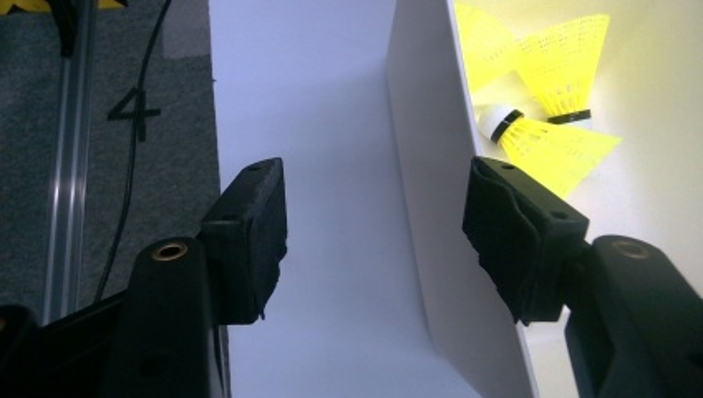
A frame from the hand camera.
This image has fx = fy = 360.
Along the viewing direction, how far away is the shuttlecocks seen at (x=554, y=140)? approx. 22.8 cm
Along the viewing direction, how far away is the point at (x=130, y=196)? approx. 92.3 cm
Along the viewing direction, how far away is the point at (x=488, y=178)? approx. 9.6 cm
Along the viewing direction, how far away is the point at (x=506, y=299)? approx. 8.8 cm
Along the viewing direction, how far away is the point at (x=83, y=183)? approx. 92.7 cm
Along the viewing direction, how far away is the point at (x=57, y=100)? approx. 97.0 cm
